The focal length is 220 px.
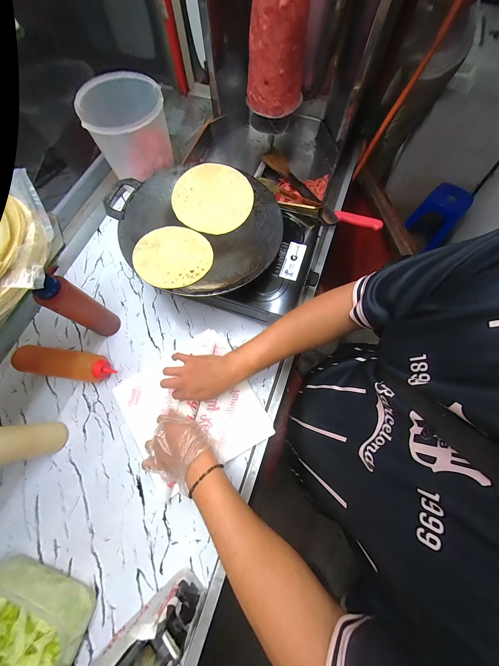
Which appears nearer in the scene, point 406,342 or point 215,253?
point 406,342

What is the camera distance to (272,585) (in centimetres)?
26.4

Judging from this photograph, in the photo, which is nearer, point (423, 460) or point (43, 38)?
point (423, 460)

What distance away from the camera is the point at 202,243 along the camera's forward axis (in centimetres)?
47.1

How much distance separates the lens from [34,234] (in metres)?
0.294

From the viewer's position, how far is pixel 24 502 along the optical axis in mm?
442

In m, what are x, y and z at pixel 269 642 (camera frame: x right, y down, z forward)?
(0.022, 0.336, 0.246)

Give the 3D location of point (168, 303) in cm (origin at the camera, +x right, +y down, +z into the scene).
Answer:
(-20.8, -7.7, 57.6)

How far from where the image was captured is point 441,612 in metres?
0.149

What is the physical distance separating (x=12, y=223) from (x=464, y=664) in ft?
1.873

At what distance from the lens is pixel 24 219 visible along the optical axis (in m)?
0.296

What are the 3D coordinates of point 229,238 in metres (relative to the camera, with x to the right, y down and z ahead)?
(-0.043, -0.206, 0.483)

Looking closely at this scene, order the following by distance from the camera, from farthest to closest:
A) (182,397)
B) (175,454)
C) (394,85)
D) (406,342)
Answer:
(394,85)
(182,397)
(175,454)
(406,342)

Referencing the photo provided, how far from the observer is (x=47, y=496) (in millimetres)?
446

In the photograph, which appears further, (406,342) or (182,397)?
(182,397)

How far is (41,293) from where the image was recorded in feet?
1.231

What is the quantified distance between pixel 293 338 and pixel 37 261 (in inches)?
14.71

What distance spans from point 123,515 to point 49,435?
210 mm

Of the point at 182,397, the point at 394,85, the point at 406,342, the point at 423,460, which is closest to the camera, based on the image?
the point at 423,460

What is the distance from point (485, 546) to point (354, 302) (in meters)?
0.279

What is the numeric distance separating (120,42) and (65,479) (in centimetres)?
139.1

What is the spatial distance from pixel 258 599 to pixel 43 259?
0.492 meters

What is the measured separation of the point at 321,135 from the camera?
2.286 ft
